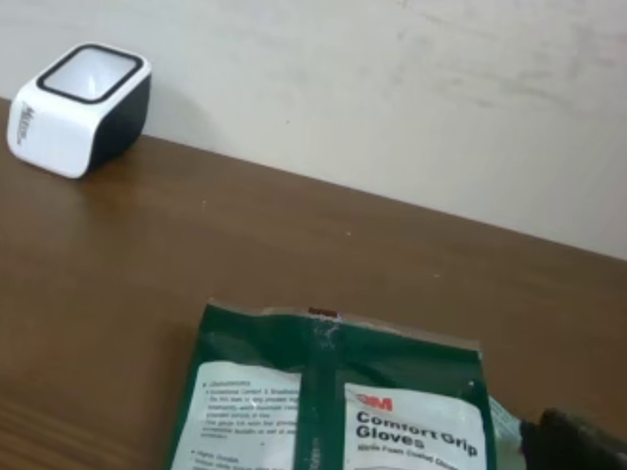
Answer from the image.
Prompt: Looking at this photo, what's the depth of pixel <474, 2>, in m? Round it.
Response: That's 0.55 m.

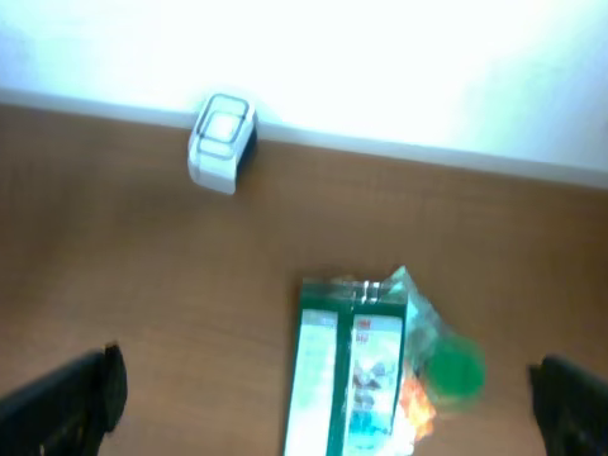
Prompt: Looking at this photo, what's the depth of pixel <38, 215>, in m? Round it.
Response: That's 0.69 m.

